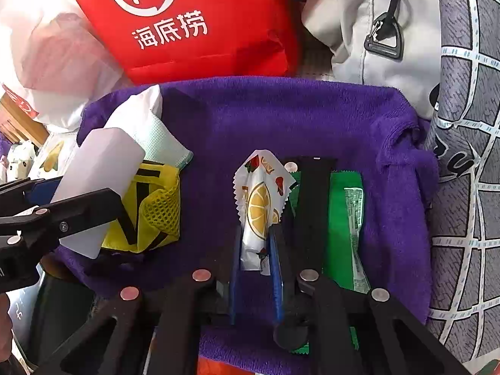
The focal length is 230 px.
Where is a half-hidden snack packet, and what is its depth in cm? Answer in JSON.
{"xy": [262, 182], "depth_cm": 11.4}
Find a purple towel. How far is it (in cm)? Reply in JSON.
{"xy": [222, 119], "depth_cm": 22.2}
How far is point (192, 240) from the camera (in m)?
0.168
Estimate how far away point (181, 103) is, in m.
0.232
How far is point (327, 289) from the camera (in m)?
0.070
